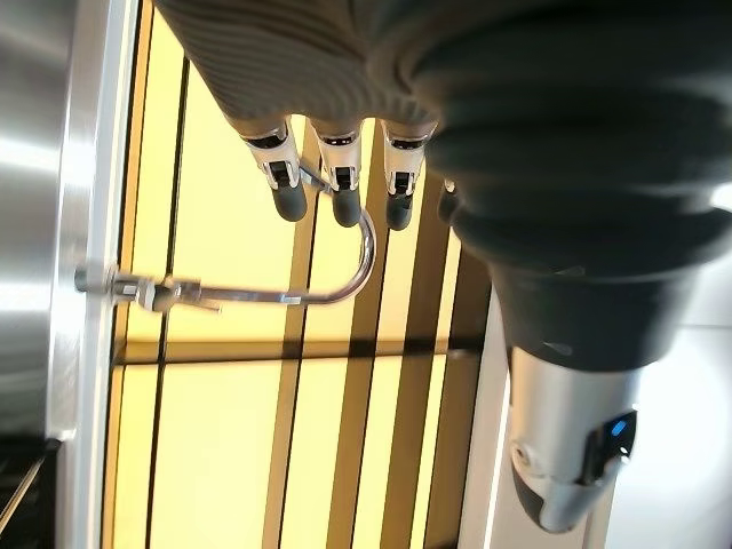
Give me the range from the camera to the spot at 363,316. No need to be exact.
=> 781 mm
What's the depth of the spot at 183,332 in this frame? No need to be exact.
=> 620 mm
Distance of the spot at 49,414 from the lens? No need to be exact.
=> 412 mm
What's the length of the vector from the spot at 183,332 to the spot at 498,284? No need to be exact.
=> 656 mm
